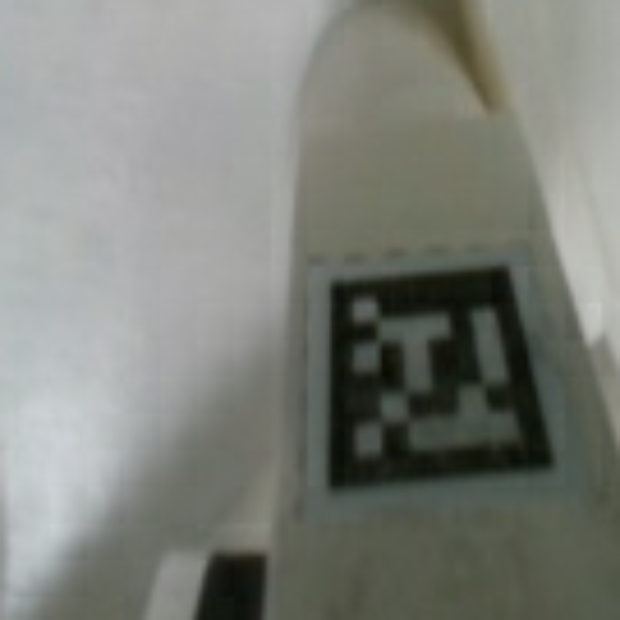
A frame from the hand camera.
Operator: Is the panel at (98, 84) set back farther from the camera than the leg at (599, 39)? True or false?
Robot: True
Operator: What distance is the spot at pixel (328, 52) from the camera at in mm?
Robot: 126
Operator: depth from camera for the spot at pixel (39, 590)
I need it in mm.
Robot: 154
